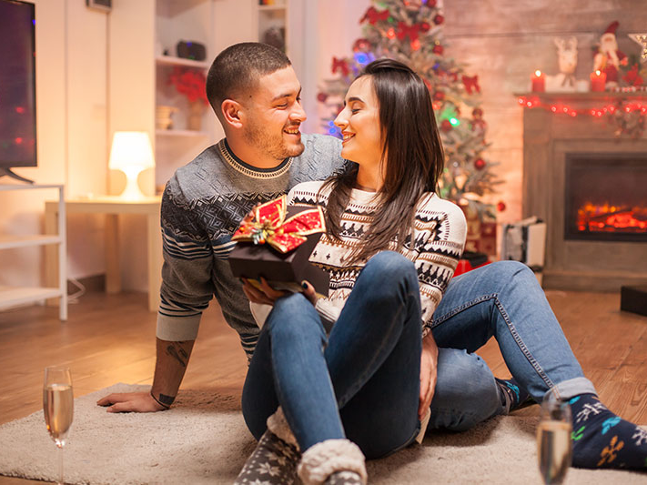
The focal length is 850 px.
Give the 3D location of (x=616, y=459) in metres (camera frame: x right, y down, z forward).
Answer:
(0.61, 0.45, 1.75)

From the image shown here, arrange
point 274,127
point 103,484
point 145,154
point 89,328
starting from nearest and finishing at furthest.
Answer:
1. point 103,484
2. point 274,127
3. point 89,328
4. point 145,154

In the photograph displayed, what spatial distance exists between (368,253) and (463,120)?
149 inches

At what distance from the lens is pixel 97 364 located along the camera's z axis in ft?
10.3

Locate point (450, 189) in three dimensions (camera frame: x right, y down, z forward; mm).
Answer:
(785, -325, 5246)

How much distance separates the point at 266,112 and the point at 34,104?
267 centimetres

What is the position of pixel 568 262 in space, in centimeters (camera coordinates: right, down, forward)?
(158, 13, 548)

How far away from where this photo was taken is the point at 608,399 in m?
2.54

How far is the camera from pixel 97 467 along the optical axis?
1.92 m

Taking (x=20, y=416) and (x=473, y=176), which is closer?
(x=20, y=416)

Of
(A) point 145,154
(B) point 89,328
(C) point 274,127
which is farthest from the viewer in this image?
(A) point 145,154

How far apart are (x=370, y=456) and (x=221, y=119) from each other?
0.92 m

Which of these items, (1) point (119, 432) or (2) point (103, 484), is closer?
(2) point (103, 484)

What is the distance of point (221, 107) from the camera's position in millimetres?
2178

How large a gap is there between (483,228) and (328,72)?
158 centimetres

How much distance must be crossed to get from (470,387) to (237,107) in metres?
0.89

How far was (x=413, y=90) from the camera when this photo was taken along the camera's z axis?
1.95 meters

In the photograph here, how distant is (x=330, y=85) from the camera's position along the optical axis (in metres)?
5.42

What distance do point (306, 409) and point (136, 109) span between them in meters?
3.85

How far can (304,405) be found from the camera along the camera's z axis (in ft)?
4.91

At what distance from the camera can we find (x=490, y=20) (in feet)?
19.6

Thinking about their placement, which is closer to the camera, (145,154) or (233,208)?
(233,208)

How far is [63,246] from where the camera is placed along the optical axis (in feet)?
13.8
